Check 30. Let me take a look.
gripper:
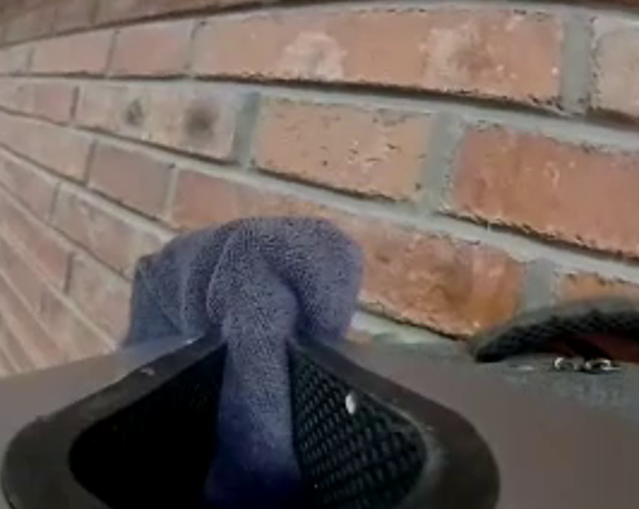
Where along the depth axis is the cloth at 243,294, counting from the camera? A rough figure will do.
~91 millimetres
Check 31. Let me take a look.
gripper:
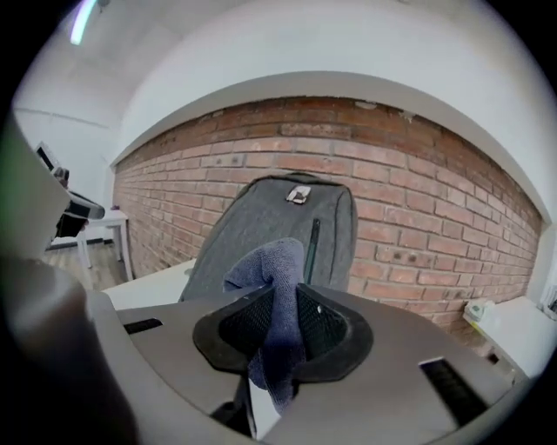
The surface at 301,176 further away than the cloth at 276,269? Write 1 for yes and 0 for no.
1
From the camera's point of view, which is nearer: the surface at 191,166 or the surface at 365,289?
The surface at 365,289
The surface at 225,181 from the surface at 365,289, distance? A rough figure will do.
~617 millimetres
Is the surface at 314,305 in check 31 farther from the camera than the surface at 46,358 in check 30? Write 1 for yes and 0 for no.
0
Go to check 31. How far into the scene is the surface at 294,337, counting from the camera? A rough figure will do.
~73 millimetres
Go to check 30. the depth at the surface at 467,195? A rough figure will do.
~171 millimetres
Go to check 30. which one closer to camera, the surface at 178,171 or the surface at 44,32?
The surface at 178,171
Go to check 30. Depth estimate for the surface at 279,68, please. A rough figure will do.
~202 millimetres
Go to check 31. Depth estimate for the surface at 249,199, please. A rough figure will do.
~291 millimetres
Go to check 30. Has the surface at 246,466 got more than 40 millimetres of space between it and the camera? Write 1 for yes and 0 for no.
1
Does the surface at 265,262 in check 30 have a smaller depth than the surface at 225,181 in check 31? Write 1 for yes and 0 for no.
1
